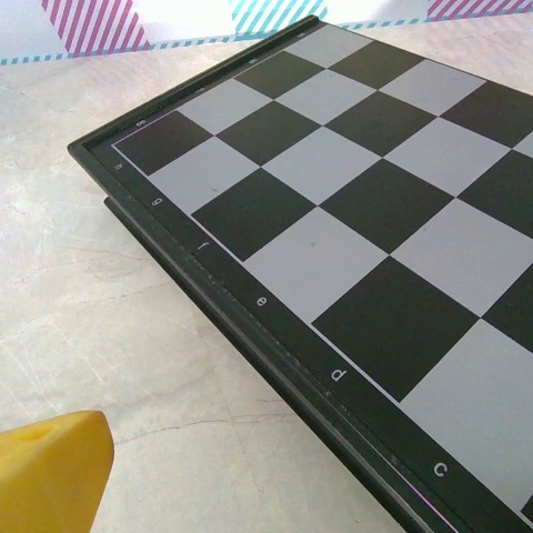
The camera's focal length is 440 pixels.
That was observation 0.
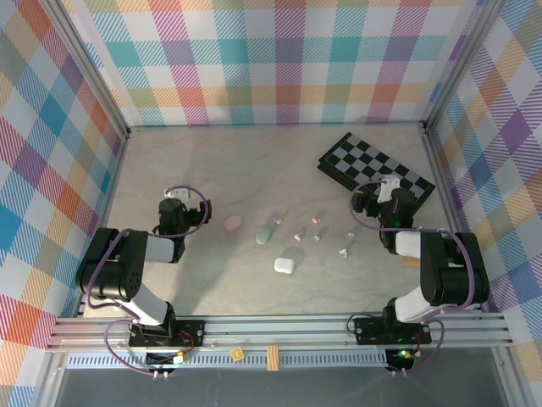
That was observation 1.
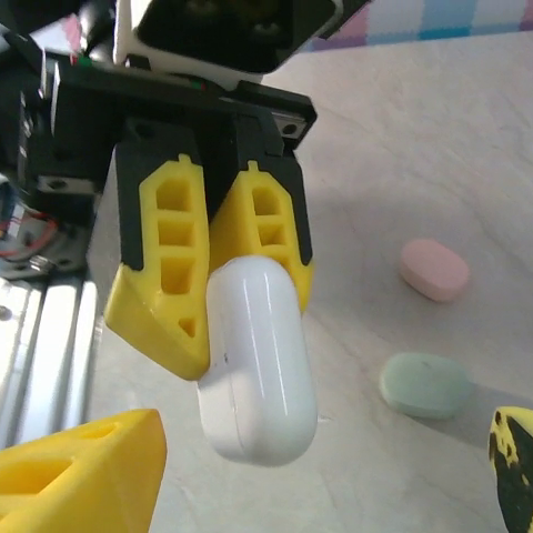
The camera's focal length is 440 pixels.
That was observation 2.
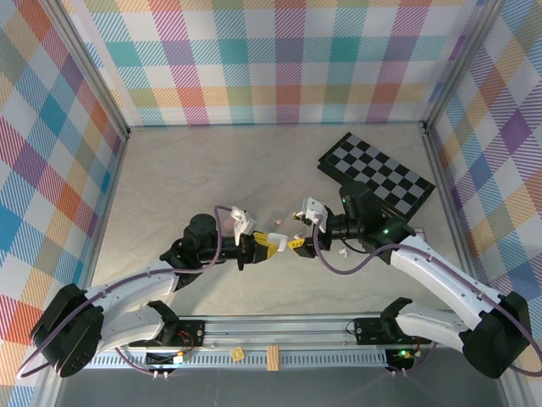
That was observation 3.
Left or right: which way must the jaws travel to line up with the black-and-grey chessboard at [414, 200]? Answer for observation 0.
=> right
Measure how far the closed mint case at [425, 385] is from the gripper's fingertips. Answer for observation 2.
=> 21.8 cm
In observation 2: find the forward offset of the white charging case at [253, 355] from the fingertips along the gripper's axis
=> 2.6 cm
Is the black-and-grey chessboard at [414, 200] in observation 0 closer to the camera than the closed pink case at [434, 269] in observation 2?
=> yes
